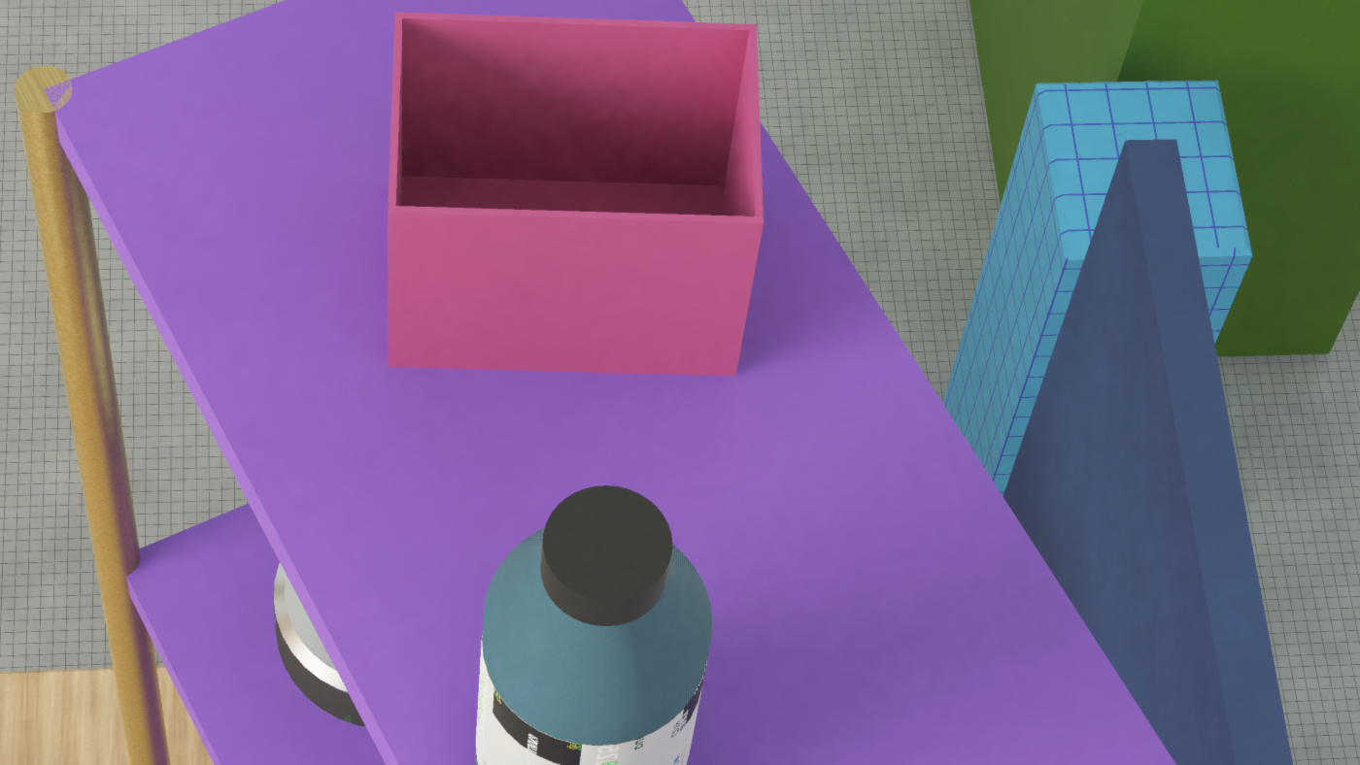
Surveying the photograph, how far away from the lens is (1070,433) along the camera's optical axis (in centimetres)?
133.4

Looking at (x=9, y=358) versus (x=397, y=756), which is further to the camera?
(x=9, y=358)

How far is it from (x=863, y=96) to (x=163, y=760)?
4.487 ft

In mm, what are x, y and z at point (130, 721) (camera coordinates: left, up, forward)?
(224, -138, 1317)

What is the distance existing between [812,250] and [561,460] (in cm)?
10.3

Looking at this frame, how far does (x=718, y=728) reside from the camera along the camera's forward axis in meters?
0.863

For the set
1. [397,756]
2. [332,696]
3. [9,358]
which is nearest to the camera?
[397,756]

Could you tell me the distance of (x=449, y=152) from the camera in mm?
931

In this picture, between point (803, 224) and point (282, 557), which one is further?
point (803, 224)

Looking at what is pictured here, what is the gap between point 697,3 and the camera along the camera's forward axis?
2.651 meters

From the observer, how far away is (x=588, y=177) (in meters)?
0.942

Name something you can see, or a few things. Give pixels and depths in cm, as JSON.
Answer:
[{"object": "bin", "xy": [572, 152], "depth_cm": 93.2}]

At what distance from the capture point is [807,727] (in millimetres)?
865

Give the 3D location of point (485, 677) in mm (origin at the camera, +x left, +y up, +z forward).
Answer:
(47, -72, 787)

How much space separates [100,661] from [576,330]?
4.869 ft

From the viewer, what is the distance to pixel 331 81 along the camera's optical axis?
959mm

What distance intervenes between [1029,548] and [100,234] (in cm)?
169.4

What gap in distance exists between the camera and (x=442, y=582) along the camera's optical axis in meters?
0.878
